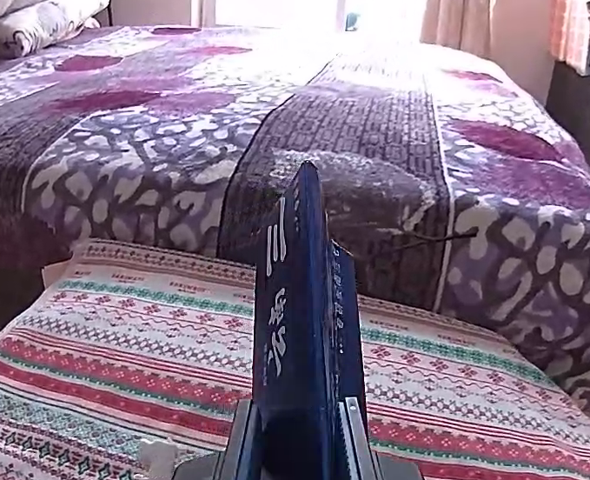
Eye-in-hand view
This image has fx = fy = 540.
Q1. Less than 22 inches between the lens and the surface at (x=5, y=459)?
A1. Yes.

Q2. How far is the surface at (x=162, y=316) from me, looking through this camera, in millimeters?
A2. 516

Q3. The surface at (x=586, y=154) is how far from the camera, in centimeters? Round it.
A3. 183

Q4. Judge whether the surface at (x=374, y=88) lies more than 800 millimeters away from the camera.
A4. Yes.

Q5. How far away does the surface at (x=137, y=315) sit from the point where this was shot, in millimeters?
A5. 517

